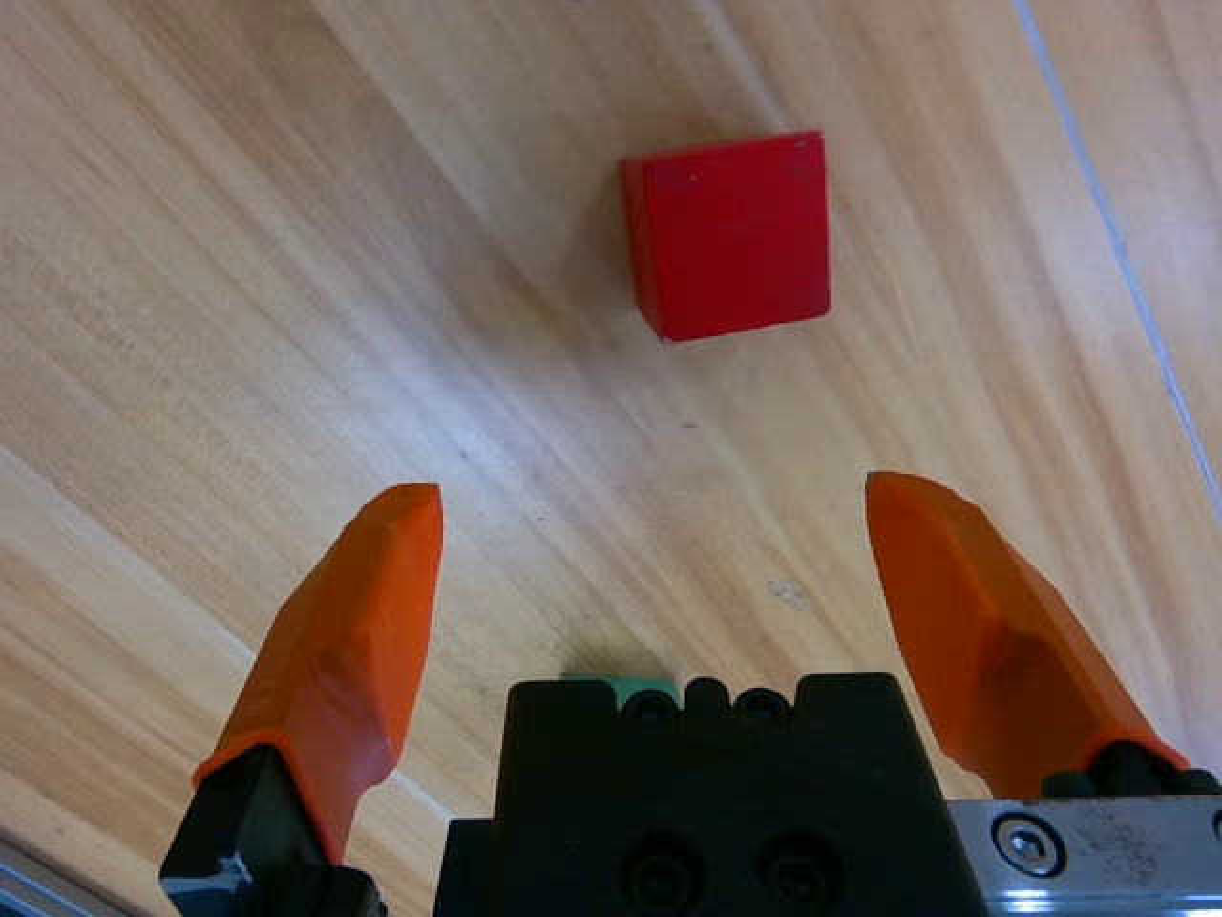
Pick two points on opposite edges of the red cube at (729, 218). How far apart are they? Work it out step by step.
Real span ≈ 4.0 cm
Opposite edges: (719, 143), (746, 330)
Span in the image = √((746 - 719)² + (330 - 143)²) = 189 px
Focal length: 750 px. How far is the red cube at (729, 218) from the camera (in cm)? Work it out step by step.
Depth = focal length · real span / span in the image = 750 · 4.0 / 189 = 15.9 cm
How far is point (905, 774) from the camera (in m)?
0.069
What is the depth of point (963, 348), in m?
0.224
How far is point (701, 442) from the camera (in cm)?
22.6
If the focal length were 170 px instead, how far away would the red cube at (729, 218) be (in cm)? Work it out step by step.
Depth = focal length · real span / span in the image = 170 · 4.0 / 189 = 3.6 cm
